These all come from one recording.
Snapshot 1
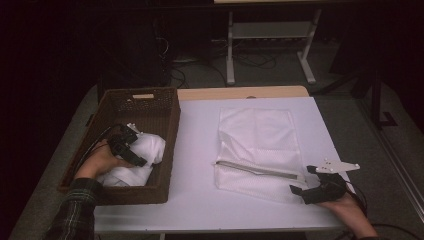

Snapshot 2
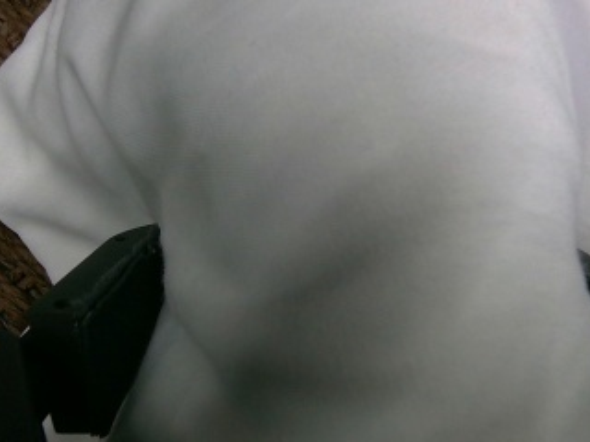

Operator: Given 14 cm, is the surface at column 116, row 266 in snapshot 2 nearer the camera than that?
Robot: yep
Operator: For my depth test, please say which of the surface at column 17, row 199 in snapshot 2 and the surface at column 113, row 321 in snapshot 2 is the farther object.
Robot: the surface at column 17, row 199 in snapshot 2
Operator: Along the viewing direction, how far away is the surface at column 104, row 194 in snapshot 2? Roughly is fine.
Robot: 9 cm
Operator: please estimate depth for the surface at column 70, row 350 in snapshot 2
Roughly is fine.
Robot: 6 cm
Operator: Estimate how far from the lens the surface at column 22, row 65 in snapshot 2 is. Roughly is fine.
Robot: 10 cm
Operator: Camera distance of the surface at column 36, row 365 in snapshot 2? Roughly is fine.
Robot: 6 cm
